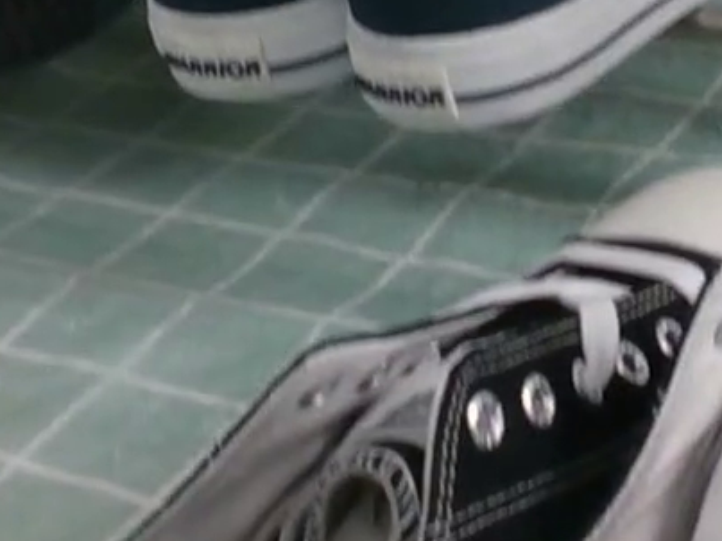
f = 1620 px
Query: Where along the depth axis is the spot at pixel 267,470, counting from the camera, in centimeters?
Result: 32.1cm
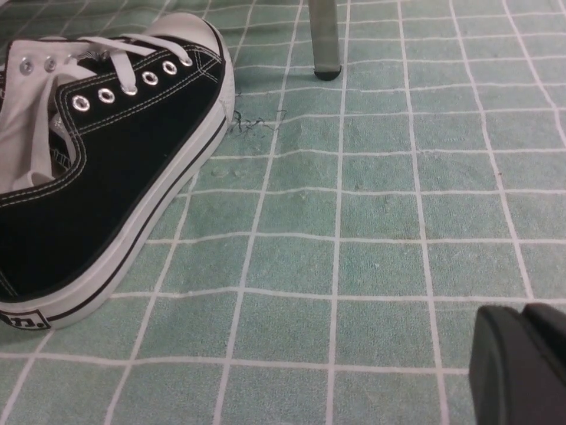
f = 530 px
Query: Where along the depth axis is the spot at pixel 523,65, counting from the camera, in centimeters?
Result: 40.9cm
